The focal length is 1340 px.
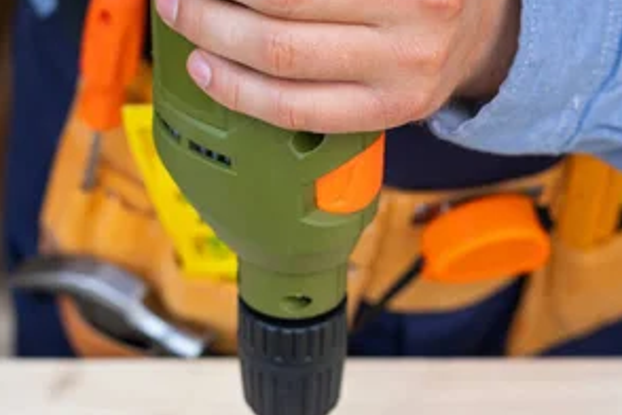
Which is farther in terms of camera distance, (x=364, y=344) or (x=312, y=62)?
(x=364, y=344)

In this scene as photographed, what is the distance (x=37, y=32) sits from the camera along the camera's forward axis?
0.86 meters

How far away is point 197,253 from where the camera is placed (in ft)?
2.54

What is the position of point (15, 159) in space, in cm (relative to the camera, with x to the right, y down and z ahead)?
(-21, -3, 96)

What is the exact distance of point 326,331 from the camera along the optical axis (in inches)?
24.1

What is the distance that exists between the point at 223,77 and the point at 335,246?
0.31 feet

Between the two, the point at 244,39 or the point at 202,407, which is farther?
the point at 202,407

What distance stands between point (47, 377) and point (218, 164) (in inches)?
10.4

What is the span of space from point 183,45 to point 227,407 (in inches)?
10.6

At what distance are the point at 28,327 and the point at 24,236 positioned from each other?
65mm

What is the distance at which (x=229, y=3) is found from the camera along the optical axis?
1.72 ft

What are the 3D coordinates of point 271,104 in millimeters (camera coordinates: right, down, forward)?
(-15, -40, 530)

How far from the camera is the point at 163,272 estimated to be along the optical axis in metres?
0.80

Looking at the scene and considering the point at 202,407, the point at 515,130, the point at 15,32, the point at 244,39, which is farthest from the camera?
the point at 15,32

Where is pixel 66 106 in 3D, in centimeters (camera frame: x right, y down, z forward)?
(-16, -6, 86)

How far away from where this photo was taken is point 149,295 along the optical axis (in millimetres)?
828

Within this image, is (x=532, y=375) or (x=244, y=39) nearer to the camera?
(x=244, y=39)

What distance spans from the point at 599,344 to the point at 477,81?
0.35 meters

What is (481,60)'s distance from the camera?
607mm

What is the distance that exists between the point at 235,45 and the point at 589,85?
193mm

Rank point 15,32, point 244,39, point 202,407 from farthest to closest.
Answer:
1. point 15,32
2. point 202,407
3. point 244,39

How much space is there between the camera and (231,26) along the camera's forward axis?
52cm

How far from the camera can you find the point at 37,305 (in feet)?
3.11
